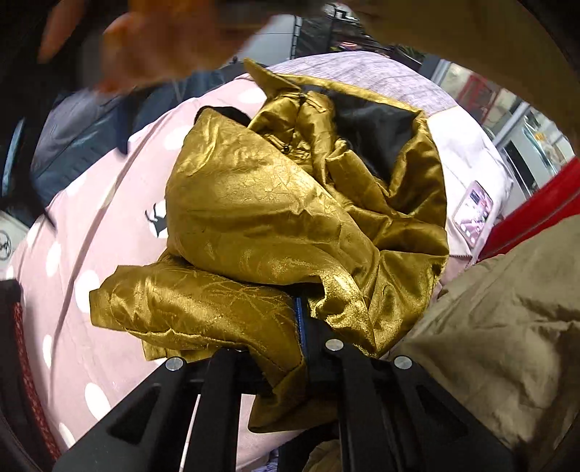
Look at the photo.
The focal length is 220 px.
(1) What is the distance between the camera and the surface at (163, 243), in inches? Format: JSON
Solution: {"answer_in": 11.9}
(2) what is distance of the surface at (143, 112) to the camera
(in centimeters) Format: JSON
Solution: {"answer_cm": 61.6}
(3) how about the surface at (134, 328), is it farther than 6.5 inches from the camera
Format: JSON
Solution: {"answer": false}
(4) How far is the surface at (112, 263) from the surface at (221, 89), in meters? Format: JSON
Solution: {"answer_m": 0.428}
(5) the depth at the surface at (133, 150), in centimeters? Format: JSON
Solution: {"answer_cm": 36.4}
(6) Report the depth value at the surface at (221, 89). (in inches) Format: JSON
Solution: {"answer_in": 16.2}
